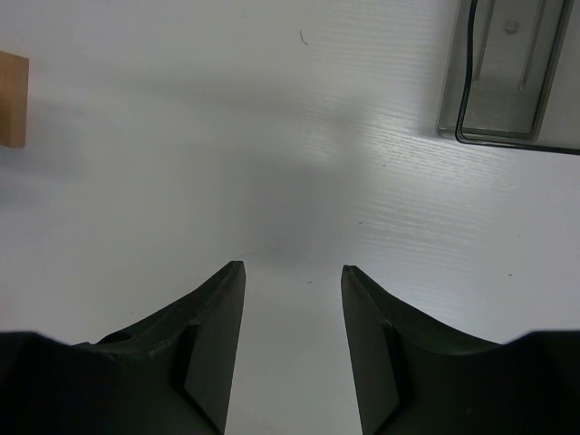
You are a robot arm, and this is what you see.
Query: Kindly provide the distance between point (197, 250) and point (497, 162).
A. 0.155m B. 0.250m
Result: B. 0.250m
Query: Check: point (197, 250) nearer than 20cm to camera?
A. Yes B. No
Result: B. No
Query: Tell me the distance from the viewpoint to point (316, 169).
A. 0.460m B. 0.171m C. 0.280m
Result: C. 0.280m
